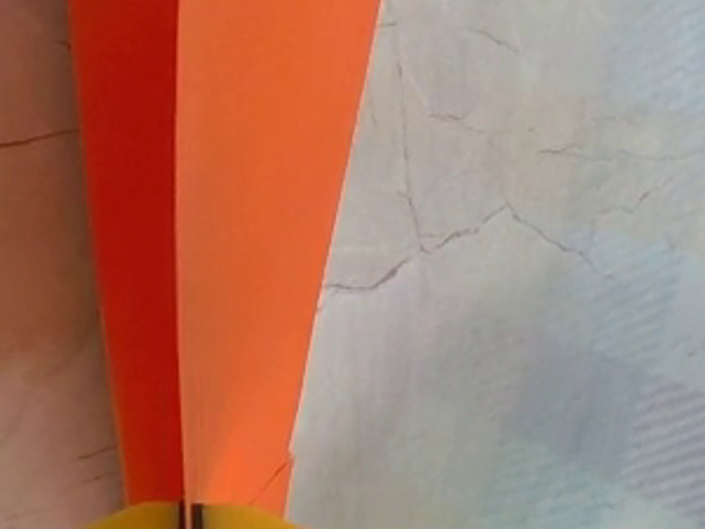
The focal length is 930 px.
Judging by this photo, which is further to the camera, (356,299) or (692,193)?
(692,193)

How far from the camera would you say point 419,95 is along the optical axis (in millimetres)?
169

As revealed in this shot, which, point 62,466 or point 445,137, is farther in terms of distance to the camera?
point 445,137

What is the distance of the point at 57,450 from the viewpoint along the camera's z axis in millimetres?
122

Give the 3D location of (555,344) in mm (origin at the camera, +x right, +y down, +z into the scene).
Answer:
(56, 22, 274)

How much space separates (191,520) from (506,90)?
0.446ft

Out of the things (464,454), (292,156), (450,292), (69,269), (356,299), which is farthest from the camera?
(464,454)

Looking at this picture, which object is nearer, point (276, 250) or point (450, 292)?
point (276, 250)

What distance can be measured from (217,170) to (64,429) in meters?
0.041

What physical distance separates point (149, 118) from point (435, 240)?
3.81 inches

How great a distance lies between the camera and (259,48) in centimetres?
12.1

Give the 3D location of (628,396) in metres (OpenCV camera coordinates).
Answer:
(0.097, 0.047, 0.357)

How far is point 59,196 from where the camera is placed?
0.108 m

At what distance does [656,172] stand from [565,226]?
0.064 m

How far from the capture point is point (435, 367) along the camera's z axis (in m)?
0.213

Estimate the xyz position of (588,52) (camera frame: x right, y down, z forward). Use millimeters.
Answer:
(54, -50, 226)

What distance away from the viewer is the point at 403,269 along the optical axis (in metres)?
0.185

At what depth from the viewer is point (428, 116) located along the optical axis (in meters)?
0.174

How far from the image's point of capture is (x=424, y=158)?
0.178 metres

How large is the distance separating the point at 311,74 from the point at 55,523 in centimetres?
7.4

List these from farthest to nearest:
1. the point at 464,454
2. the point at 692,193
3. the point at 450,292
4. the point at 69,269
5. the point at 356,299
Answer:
the point at 692,193
the point at 464,454
the point at 450,292
the point at 356,299
the point at 69,269

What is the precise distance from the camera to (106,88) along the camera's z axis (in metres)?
0.102

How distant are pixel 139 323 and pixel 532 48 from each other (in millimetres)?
119
